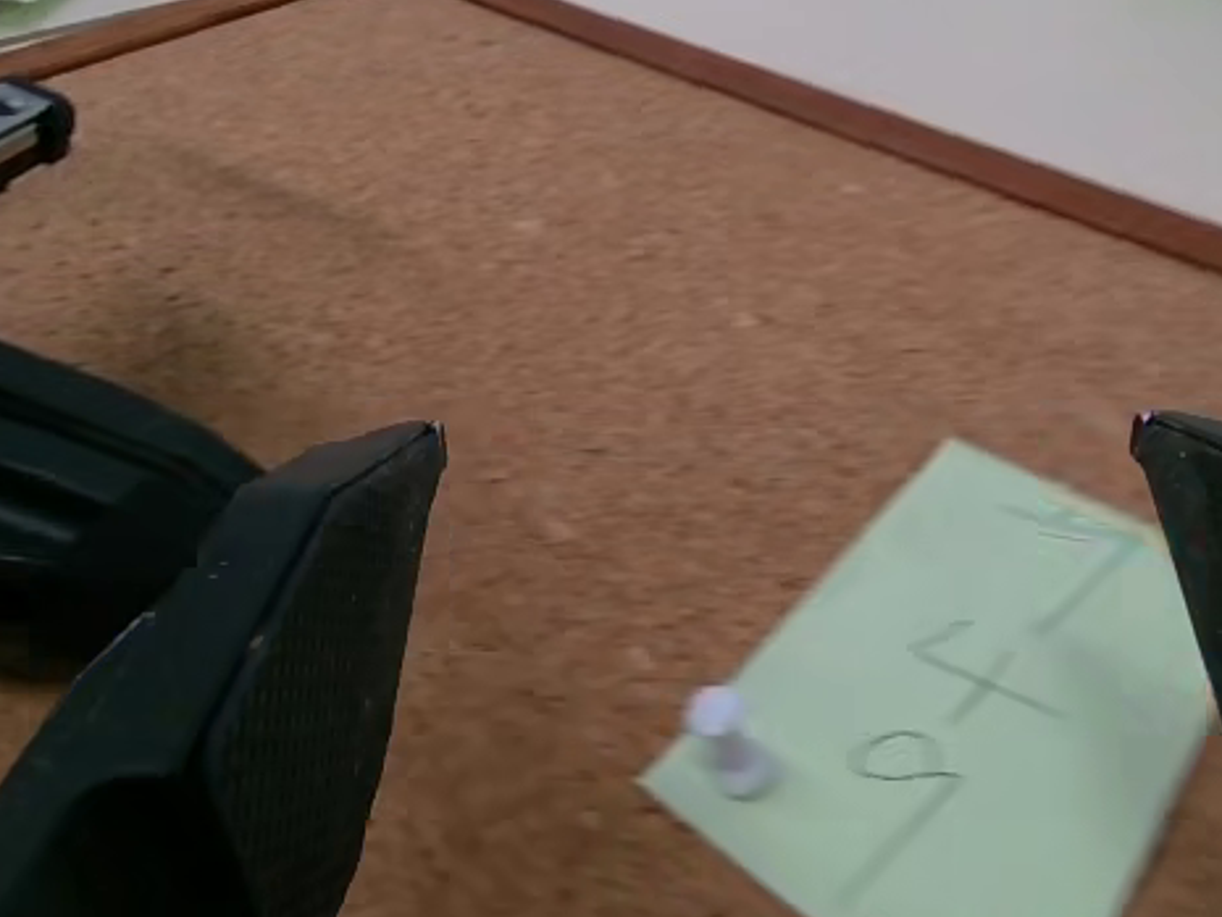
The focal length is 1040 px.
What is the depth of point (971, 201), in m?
0.236
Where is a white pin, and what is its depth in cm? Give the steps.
Position in the image: (745, 771)
Opposite edges: (702, 692), (757, 794)
Size in the image = √((757 − 702)² + (794 − 692)²) = 116 px
Physical size ≈ 1.3 cm
Depth = focal length × physical size ÷ size in the image = 1040 × 1.3 ÷ 116 = 11.7 cm
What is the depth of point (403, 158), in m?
0.238
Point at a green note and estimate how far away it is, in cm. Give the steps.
Position in the image: (978, 705)
Opposite edges: (813, 592), (1147, 856)
Size in the image = √((1147 − 813)² + (856 − 592)²) = 426 px
Physical size ≈ 5.1 cm
Depth = focal length × physical size ÷ size in the image = 1040 × 5.1 ÷ 426 = 12.5 cm
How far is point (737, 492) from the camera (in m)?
0.160
